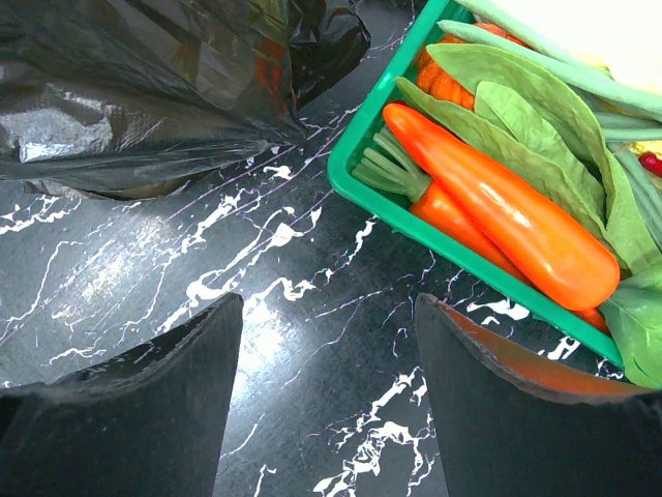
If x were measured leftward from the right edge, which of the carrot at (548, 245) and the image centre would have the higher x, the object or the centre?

The centre

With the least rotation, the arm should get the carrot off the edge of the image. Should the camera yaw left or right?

Left

